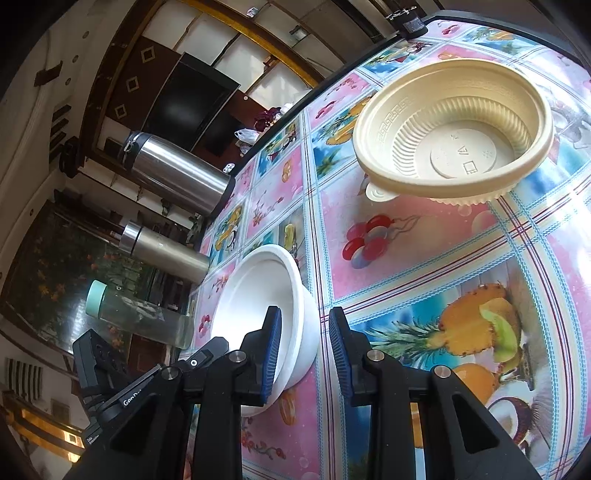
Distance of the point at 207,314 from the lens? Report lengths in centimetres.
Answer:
From the viewpoint of this photo, the point at 207,314 is 33.5cm away.
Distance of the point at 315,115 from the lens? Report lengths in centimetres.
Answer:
From the viewpoint of this photo, the point at 315,115 is 35.1cm away.
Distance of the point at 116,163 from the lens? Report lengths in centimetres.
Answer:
From the viewpoint of this photo, the point at 116,163 is 200.7cm away.
